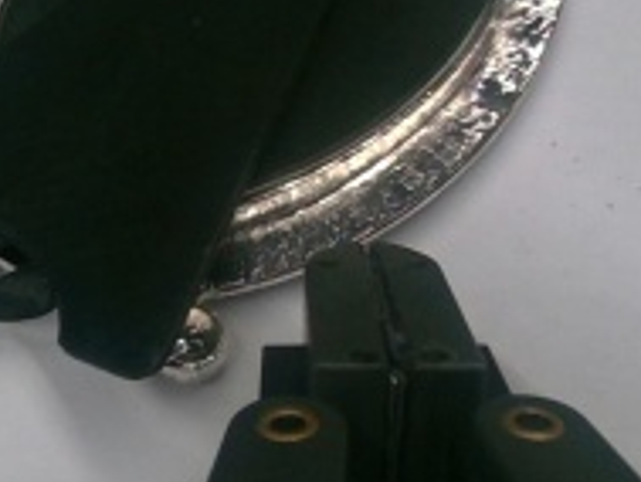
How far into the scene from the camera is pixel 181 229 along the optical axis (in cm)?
10.1

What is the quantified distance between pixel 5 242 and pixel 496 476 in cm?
7.4

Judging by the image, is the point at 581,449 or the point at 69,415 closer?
the point at 581,449

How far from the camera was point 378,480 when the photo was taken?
7.4 centimetres

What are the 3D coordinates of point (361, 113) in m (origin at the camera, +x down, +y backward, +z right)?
(-0.023, -0.136, 0.007)

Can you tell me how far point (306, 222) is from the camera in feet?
0.410

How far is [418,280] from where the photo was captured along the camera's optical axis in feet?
0.290

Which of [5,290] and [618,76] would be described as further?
[618,76]

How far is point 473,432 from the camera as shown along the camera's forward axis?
0.221ft

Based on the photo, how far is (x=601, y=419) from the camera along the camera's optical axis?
0.112 metres

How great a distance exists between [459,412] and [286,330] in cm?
5.2

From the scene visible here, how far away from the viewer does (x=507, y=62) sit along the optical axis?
14.5cm

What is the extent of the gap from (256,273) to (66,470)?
0.043 m

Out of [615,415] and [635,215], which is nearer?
[615,415]

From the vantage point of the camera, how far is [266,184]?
0.127 m

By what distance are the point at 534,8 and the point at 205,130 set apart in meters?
0.079

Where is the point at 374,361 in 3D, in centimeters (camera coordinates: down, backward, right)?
(1.2, -7.3, 0.5)

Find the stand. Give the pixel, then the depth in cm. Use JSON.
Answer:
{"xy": [96, 140], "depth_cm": 11.3}
